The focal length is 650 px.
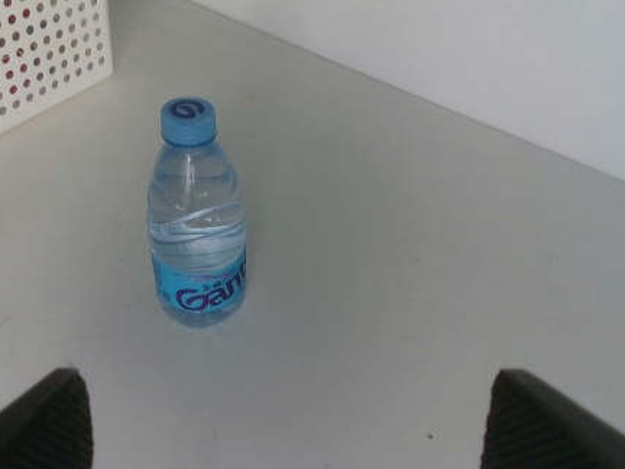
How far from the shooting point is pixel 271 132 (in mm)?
656

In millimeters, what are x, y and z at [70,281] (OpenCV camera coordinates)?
(-184, 36, 484)

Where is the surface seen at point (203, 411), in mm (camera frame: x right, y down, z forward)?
(-70, 113, 412)

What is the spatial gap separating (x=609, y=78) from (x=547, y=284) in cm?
19.8

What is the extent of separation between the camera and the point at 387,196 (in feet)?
1.947

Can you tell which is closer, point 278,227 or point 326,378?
point 326,378

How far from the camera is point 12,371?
419 mm

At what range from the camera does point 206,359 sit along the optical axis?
0.443 metres

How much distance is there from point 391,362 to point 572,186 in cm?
28.1

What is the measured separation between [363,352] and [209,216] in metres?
0.151

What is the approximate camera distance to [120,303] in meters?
0.473

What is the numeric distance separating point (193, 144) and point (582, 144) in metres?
0.421

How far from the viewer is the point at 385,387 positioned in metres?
0.442

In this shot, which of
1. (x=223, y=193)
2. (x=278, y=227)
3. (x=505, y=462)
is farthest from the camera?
(x=278, y=227)

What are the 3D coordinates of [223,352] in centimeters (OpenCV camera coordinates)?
(-6.2, 8.2, 44.9)

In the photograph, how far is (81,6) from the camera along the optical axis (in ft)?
2.041

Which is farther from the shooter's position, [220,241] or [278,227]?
[278,227]

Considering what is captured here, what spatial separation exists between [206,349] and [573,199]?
1.190ft

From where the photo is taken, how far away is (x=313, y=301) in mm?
492

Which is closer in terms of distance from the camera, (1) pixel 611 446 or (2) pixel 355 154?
(1) pixel 611 446

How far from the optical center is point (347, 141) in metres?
0.655

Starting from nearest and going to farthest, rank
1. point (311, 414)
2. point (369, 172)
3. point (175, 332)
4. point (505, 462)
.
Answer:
1. point (505, 462)
2. point (311, 414)
3. point (175, 332)
4. point (369, 172)

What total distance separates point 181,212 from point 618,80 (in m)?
0.410
